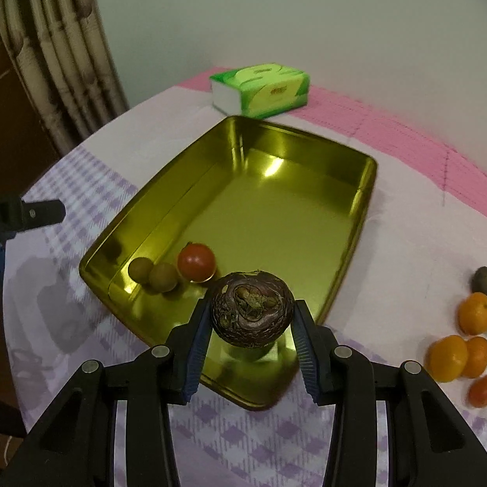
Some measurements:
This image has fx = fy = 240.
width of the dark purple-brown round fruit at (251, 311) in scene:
3.9 centimeters
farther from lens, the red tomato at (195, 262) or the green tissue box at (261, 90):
the green tissue box
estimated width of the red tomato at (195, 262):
3.1 centimeters
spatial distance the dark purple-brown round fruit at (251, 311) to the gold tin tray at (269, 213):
14.0 centimeters
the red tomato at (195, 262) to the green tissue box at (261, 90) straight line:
26.2 centimeters
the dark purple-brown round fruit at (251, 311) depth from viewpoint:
10.6 centimeters
